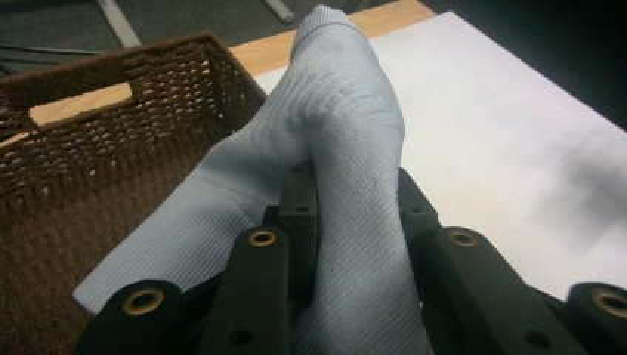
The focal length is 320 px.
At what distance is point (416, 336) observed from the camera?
0.069 m

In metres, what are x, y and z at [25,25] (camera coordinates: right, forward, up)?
(-1.195, 1.327, 0.633)

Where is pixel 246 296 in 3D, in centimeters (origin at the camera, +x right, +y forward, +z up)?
(-1.2, 5.6, -2.1)

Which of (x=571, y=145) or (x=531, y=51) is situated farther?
(x=531, y=51)

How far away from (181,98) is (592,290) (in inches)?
14.16

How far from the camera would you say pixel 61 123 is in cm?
28.5

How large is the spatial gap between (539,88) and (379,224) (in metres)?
0.647

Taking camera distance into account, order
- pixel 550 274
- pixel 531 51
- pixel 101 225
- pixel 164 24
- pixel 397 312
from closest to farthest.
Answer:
pixel 397 312, pixel 101 225, pixel 550 274, pixel 531 51, pixel 164 24

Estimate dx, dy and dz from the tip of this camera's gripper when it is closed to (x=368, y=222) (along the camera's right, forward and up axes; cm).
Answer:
(0.4, -3.5, -0.3)

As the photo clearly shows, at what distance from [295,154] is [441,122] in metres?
0.418

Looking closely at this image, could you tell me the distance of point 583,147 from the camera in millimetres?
497

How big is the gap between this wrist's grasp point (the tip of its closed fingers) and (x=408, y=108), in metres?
0.402

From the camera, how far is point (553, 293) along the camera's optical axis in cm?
35.0

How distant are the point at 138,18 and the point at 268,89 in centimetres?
140.4

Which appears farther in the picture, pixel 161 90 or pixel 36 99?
pixel 161 90

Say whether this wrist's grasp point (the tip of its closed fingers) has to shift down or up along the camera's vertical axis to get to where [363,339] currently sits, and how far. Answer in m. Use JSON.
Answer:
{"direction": "down", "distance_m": 0.028}

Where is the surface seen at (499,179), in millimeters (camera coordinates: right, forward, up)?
(249, 429, -2)

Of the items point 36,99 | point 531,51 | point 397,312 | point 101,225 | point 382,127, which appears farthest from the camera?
point 531,51

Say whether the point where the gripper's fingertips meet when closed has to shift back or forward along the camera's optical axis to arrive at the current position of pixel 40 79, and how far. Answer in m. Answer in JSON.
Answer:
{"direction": "forward", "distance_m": 0.136}

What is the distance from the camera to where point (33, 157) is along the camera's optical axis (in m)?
0.291

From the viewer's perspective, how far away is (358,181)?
0.276ft

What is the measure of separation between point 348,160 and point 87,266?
0.298 meters

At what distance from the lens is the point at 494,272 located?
0.062m

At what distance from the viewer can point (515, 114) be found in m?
0.514

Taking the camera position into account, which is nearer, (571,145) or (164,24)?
(571,145)

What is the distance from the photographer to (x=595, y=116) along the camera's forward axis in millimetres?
548
